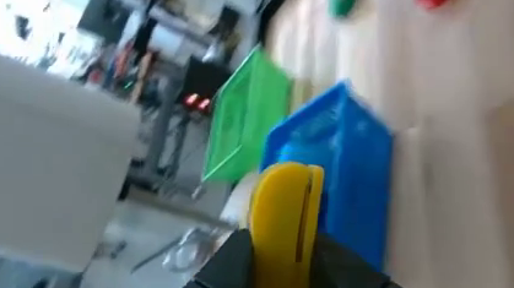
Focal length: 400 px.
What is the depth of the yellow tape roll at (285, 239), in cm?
8.9
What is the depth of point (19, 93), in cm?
27.7
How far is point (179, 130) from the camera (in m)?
3.407
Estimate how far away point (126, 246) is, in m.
3.286
